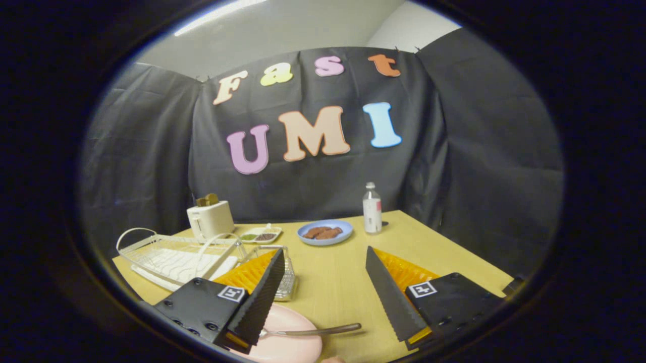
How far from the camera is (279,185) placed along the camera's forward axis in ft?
2.97

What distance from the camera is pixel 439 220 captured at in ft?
2.42

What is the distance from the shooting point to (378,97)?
30.67 inches

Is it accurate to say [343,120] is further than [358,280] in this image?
Yes

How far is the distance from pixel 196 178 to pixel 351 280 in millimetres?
1110

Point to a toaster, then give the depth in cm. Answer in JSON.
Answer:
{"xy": [209, 219], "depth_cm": 49.6}

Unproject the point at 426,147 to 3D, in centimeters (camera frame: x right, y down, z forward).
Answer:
(51.1, -24.4, 72.9)

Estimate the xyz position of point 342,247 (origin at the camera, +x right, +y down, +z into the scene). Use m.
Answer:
(0.043, 0.198, 0.448)

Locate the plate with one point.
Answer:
(288, 343)

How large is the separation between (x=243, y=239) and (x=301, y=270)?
32.2cm

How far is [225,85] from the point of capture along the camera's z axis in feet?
2.71

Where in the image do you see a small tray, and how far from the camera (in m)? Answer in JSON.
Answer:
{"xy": [260, 234], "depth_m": 0.582}

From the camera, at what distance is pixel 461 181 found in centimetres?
63.6

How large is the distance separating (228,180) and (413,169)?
107.4cm

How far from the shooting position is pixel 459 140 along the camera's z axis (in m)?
0.61

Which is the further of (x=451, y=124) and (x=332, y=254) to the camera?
(x=451, y=124)

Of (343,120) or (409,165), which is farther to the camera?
(343,120)

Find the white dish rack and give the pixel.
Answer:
(177, 254)

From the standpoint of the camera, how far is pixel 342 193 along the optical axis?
857mm

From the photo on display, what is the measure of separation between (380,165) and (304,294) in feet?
2.39

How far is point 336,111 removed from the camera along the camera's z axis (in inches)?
32.62

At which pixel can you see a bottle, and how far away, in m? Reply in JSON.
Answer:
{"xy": [372, 209], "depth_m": 0.501}

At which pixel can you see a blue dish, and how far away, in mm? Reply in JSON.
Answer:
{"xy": [325, 232], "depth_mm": 549}
